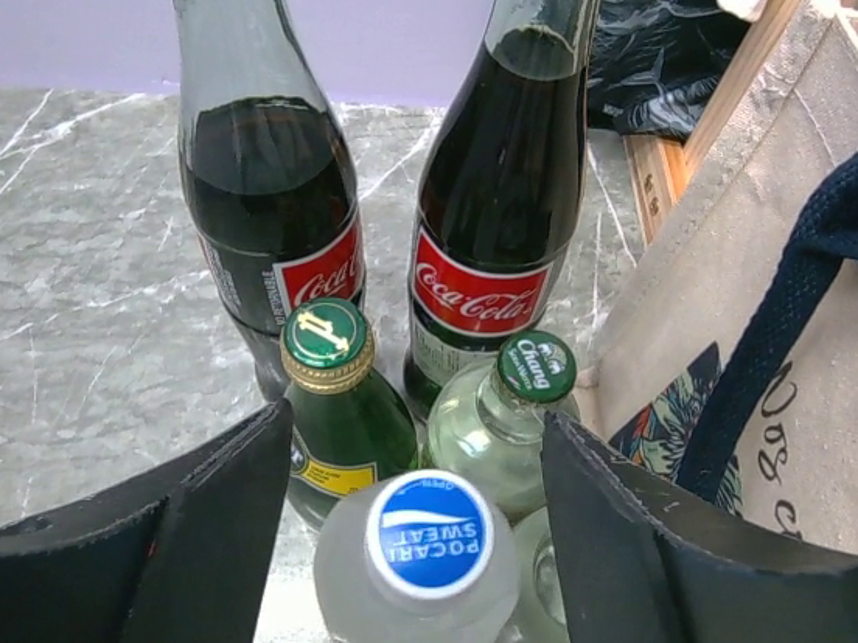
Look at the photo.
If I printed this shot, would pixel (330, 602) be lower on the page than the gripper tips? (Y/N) Y.
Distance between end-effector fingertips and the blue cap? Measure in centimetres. 2.5 centimeters.
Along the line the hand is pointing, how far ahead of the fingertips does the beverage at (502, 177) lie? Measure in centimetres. 8.3 centimeters.
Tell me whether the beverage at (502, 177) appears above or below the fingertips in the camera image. Above.
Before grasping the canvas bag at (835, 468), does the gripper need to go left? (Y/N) N.
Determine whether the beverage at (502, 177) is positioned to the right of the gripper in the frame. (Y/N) Y.
